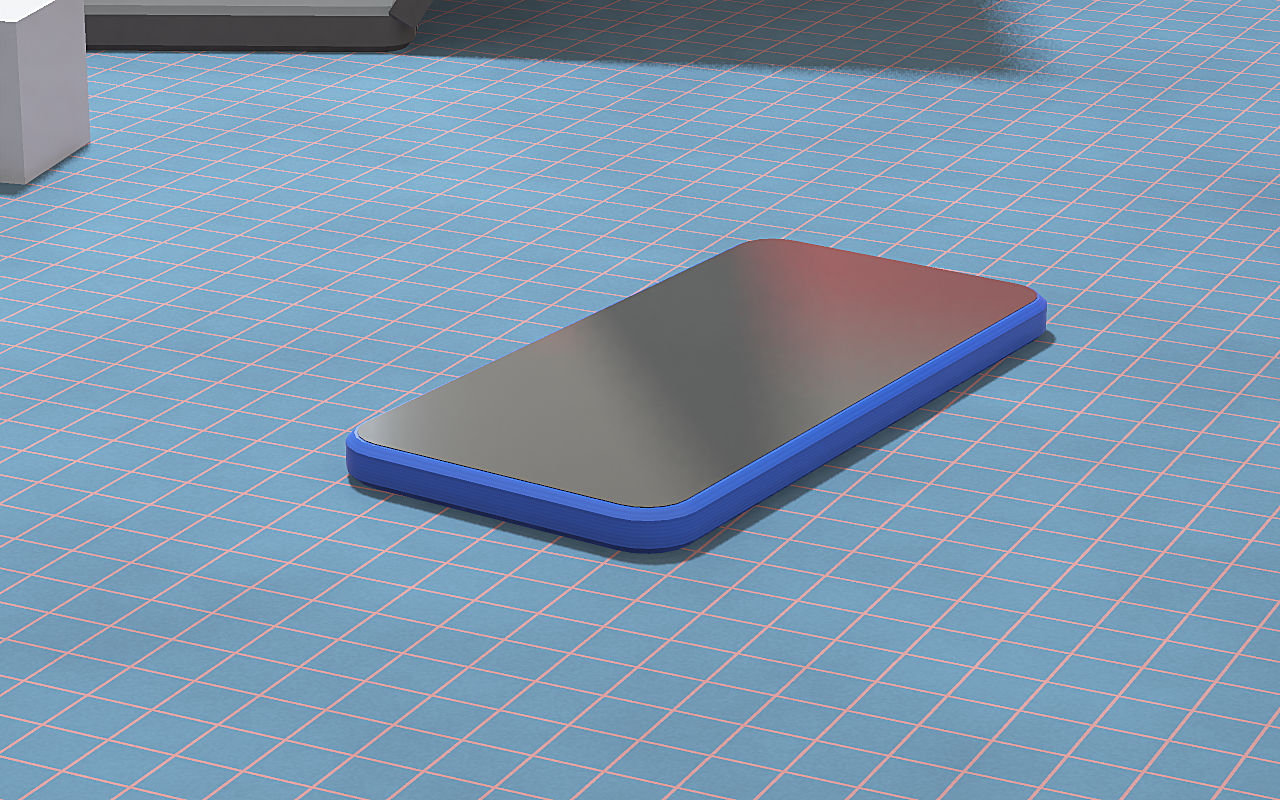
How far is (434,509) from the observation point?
0.60 metres

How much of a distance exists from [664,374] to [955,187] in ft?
0.54

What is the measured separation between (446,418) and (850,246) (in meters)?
0.15

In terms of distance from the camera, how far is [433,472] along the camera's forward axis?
599 mm

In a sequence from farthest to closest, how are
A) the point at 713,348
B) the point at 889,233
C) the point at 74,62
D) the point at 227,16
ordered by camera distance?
the point at 227,16, the point at 74,62, the point at 889,233, the point at 713,348

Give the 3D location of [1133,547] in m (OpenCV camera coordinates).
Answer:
(0.083, 0.025, 0.586)

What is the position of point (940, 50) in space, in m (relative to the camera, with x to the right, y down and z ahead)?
(0.078, -0.091, 0.904)

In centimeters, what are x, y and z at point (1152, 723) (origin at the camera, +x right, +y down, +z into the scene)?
(7.7, 4.8, 52.1)

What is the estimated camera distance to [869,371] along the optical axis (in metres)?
0.64

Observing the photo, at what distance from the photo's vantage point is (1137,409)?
2.131ft

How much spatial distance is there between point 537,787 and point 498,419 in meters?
0.13

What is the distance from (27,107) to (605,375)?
20.1 centimetres

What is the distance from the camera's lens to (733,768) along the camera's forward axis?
0.51 meters

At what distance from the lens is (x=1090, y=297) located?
712mm

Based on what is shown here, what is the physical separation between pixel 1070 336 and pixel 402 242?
14.8 centimetres

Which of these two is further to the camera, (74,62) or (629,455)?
(74,62)

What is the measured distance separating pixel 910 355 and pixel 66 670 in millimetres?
188

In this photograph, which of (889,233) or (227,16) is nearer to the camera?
(889,233)

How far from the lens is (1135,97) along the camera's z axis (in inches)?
33.89

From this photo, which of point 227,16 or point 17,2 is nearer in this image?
point 17,2

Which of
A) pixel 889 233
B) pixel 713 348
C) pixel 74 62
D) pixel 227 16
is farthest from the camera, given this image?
pixel 227 16

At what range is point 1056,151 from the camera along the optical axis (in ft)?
2.67

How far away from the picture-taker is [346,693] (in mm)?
529
